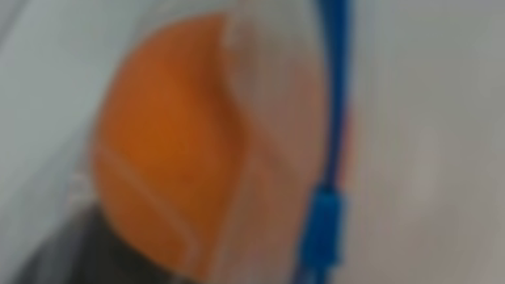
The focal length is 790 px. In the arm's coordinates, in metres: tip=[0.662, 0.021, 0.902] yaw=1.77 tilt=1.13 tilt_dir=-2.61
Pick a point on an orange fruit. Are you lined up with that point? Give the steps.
Orange fruit: at (176, 151)
Where the gripper would land if lowered straight down: below the image
Gap right in the image ~ -0.074 m
Gap up in the image ~ 0.068 m
Image right, in the arm's axes = (cos(yaw), sin(yaw)) = (cos(1.77), sin(1.77)) = (-0.198, 0.980)
Image up, in the arm's axes = (-sin(yaw), cos(yaw)) = (-0.980, -0.198)
Move = gap right * image right + gap up * image up = -0.074 * (-0.198, 0.980) + 0.068 * (-0.980, -0.198) = (-0.052, -0.086) m
Target = tip + move = (0.662, 0.021) + (-0.052, -0.086) = (0.610, -0.065) m
Length of the move = sqrt((-0.052)**2 + (-0.086)**2) = 0.100 m
Lined up (within 0.02 m)? 0.100 >= 0.02, so no
